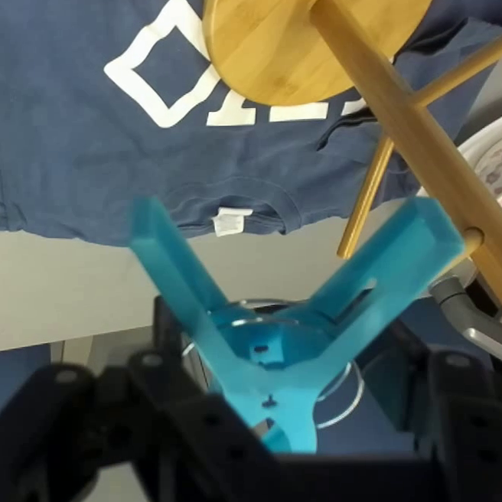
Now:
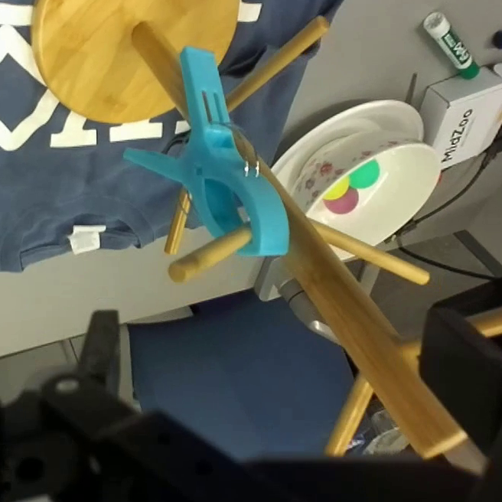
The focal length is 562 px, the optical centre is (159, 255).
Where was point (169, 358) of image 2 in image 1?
hidden
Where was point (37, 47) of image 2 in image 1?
[207, 23]
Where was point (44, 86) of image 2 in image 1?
[208, 62]
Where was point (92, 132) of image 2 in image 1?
[251, 112]
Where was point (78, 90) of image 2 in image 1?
[246, 71]
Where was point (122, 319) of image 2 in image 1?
[252, 304]
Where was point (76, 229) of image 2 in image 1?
[222, 211]
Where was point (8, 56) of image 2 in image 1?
[175, 28]
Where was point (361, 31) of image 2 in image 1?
out of view
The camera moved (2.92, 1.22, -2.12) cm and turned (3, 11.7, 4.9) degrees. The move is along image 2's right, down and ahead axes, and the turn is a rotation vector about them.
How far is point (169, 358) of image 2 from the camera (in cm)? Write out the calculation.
In image 1: hidden, so can't triangulate
Estimated depth ≈ 115.7 cm
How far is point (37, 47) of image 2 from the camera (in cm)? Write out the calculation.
In image 1: (207, 23)
Lens distortion: small
Without the rotation = (207, 23) rotated by (-3, -11.7, -4.9) degrees = (74, 57)
Parallax in x = 74 - 37 = 37 px
Pixels from centre = 74 - 159 = -85 px
Depth = (focal length * move right - pixels from centre * move ahead) / parallax = (562 * 2.92 - (-85) * (-2.12)) / 37 = (1641.04 - 180.2) / 37 = 1460.84 / 37 = 39.5 cm
